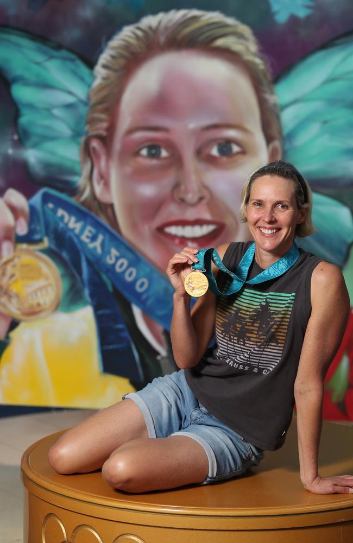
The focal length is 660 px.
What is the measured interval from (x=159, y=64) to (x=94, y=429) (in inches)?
114

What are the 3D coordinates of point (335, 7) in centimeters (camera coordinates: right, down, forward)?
(96, -158, 397)

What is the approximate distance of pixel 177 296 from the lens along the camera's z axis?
2.04 metres

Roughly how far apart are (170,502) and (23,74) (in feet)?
11.6

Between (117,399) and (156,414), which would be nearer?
(156,414)

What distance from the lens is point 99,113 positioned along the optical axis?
4434mm

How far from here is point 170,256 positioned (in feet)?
14.5

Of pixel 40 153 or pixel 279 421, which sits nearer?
pixel 279 421

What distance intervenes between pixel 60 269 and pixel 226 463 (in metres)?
2.79

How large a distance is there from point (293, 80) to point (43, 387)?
2.60m

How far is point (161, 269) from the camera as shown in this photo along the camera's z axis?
4.40m

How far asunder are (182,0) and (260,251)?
2776mm

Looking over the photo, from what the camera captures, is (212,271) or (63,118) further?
(63,118)

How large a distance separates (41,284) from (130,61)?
1617mm

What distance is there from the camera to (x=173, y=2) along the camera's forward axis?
4297mm

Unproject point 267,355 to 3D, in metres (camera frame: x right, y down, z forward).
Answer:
(0.28, 0.26, 2.03)

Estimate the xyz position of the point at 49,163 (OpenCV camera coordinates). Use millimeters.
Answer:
(-865, -739, 4520)

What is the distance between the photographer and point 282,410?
2039 mm

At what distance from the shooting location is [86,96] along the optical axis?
14.6 ft

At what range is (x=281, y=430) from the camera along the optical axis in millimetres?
2055

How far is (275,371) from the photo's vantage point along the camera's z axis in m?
2.02
